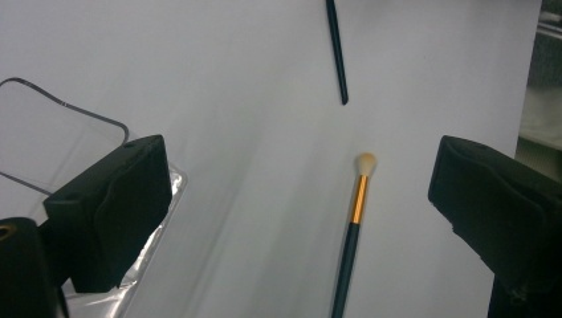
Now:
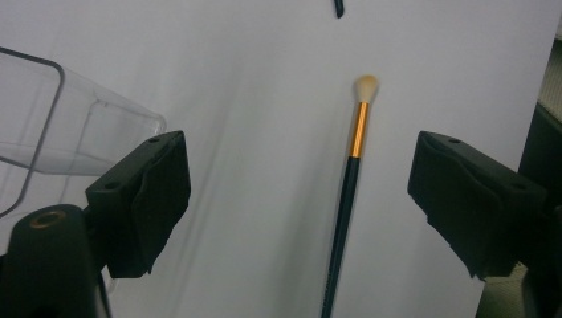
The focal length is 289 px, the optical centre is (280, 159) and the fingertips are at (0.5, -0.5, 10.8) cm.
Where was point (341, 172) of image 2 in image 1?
[342, 237]
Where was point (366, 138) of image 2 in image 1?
[365, 206]
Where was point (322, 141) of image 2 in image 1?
[326, 207]
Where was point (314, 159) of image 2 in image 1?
[318, 223]
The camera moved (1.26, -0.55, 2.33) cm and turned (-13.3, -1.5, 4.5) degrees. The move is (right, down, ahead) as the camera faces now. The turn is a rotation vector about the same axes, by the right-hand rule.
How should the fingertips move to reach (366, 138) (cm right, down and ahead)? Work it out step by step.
Match in image 1: (365, 206)
Lens distortion: small
Corrected for the turn = (365, 206) rotated by (13.3, 1.5, -4.5) degrees = (373, 132)
Disparity in x = 373 − 366 = 7 px, too small to triangulate
Depth by eye ≈ 18.6 cm
Right of the camera = (x − centre x) × depth / focal length = (366 − 280) × 18.6 / 289 = 5.5 cm
Down from the camera = (y − centre y) × depth / focal length = (138 − 159) × 18.6 / 289 = -1.4 cm
From the fingertips = (right, down, depth) − fingertips = (5.5, -1.4, 18.6) − (0.5, -0.5, 10.8) = (5.0, -0.9, 7.8) cm
Between the fingers? no
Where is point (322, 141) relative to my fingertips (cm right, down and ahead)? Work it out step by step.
Match in image 1: (326, 207)
Lens distortion: small
Corrected for the turn = (326, 207) rotated by (13.3, 1.5, -4.5) degrees = (334, 136)
Disparity in x = 334 − 322 = 12 px
Pixels from centre = 334 − 280 = 54 px
Depth = (focal length × move right − pixels from centre × move ahead) / disparity = (289 × 1.26 − 54 × 2.33) / 12 = (364.14 − 125.82) / 12 = 238.32 / 12 = 19.9 cm
Right of the camera = (x − centre x) × depth / focal length = (322 − 280) × 19.9 / 289 = 2.9 cm
Down from the camera = (y − centre y) × depth / focal length = (141 − 159) × 19.9 / 289 = -1.2 cm
From the fingertips = (right, down, depth) − fingertips = (2.9, -1.2, 19.9) − (0.5, -0.5, 10.8) = (2.4, -0.7, 9.1) cm
Between the fingers? no
